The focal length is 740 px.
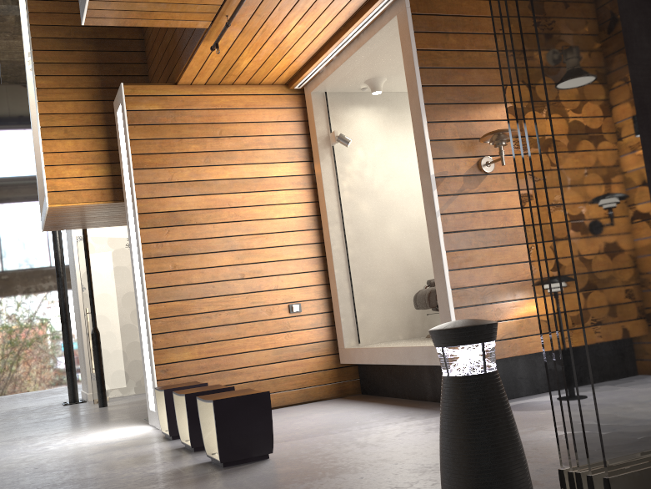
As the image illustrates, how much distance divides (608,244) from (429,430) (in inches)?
90.0

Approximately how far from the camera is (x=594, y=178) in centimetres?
266

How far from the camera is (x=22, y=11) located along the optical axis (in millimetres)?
8906

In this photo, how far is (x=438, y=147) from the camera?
5340mm

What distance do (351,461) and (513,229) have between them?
2383 millimetres

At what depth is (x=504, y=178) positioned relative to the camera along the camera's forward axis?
5530 millimetres

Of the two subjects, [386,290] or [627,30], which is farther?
[386,290]

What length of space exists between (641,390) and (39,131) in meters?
6.44

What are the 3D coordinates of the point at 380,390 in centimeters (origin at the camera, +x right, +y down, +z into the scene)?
(50, 132, 669)

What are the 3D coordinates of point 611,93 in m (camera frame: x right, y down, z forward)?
(1.04, -0.55, 2.74)

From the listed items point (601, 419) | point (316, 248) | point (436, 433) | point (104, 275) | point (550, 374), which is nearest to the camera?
point (601, 419)

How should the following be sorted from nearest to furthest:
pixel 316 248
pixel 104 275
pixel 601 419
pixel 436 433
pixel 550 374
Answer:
pixel 601 419, pixel 550 374, pixel 436 433, pixel 316 248, pixel 104 275

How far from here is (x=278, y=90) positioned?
23.5ft

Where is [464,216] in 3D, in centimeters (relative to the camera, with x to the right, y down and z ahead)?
(100, -20, 535)

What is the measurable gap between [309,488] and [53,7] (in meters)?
6.19

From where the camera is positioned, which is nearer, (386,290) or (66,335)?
(386,290)

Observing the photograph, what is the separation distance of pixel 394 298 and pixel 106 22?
360 cm

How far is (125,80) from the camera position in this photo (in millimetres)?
7804

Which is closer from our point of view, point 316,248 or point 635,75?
point 635,75

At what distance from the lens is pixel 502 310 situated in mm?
5358

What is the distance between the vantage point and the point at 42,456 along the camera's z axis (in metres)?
5.54

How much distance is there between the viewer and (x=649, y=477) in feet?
8.39

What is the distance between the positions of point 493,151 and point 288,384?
283 centimetres
